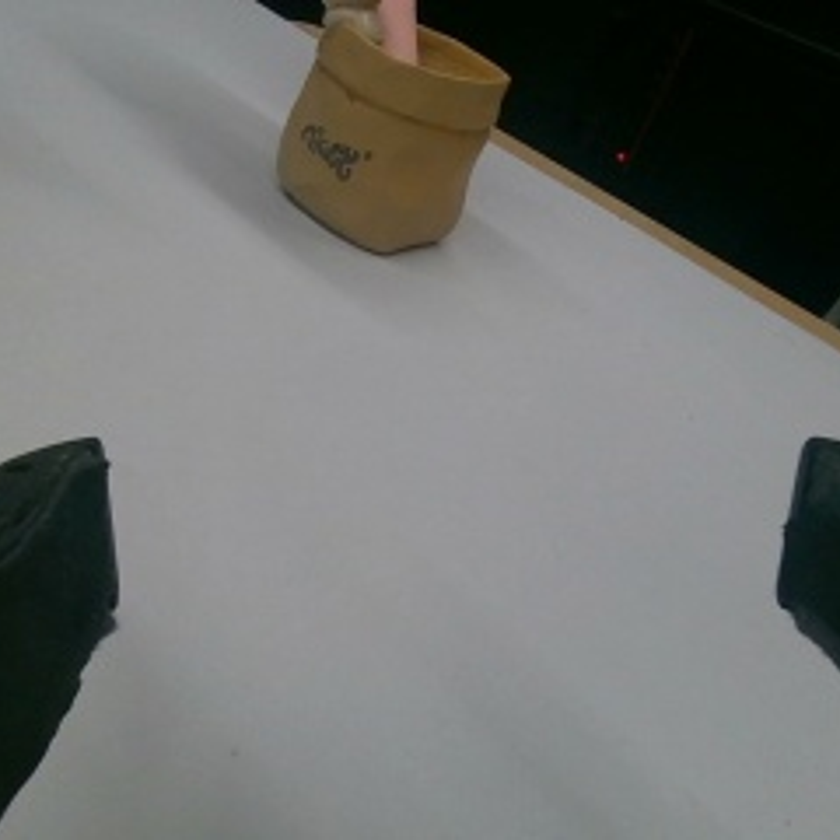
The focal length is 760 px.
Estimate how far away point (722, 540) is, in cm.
23.9
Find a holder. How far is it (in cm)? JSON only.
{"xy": [386, 134], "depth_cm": 29.4}
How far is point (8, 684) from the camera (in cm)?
6.8
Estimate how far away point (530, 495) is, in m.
0.229
